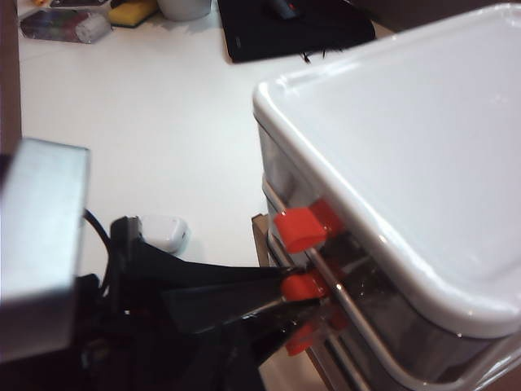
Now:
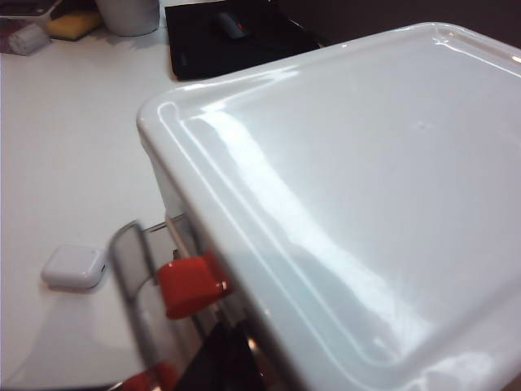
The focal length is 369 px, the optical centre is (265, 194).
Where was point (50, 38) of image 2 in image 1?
[111, 26]
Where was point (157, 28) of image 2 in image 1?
[209, 11]
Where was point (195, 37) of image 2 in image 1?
[248, 20]
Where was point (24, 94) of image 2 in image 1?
[93, 80]
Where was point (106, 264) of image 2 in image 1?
[185, 231]
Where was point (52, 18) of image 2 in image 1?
[112, 7]
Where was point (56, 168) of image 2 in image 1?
[131, 147]
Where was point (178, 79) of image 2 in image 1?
[233, 61]
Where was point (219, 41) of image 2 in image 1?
[271, 22]
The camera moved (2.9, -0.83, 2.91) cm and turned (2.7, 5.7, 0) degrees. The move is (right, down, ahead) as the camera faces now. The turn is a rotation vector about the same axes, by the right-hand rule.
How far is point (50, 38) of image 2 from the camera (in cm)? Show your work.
Same point in image 1: (111, 26)
Lens distortion: small
Corrected for the turn = (111, 26) rotated by (-2.7, -5.7, 0) degrees = (70, 39)
Shift in x = 70 - 50 = 20 px
Pixels from centre = 70 - 265 = -195 px
Depth = (focal length * move right - pixels from centre * move ahead) / shift = (369 * 2.9 - (-195) * 2.91) / 20 = (1070.1 - (-567.45)) / 20 = 1637.55 / 20 = 81.9 cm
